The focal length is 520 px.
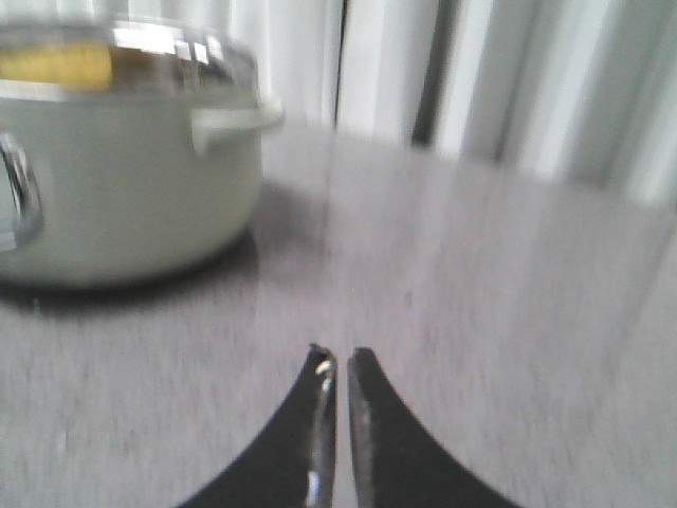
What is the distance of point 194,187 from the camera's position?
1.117ft

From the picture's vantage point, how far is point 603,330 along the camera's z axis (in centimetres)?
38.8

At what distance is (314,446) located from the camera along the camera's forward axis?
0.247 ft

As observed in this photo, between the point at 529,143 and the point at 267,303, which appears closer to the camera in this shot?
the point at 267,303

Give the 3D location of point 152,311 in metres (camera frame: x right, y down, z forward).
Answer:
(-0.128, 0.046, 0.349)

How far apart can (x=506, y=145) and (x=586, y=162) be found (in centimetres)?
10.2

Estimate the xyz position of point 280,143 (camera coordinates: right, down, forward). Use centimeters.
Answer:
(-8.0, -12.8, 66.5)

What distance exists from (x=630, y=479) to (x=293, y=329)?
0.209 meters

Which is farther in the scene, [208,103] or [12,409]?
[208,103]

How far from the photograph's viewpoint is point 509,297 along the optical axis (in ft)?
1.351

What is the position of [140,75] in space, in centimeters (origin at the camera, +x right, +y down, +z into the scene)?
(-18.7, -15.4, 48.2)

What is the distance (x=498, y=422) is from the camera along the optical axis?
29.7cm

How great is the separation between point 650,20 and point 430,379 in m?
0.504

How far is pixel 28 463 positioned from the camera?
245 mm

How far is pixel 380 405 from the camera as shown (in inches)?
3.39

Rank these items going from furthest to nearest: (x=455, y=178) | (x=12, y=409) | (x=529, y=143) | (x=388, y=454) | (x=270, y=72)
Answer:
1. (x=270, y=72)
2. (x=529, y=143)
3. (x=455, y=178)
4. (x=12, y=409)
5. (x=388, y=454)

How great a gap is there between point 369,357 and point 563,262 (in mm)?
414

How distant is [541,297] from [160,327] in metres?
0.289

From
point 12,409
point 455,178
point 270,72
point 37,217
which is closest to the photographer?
point 12,409

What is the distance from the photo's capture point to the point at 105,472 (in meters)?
0.245

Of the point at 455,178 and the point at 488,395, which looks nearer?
the point at 488,395

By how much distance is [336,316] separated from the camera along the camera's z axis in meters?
0.366

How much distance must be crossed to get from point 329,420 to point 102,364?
26.2cm
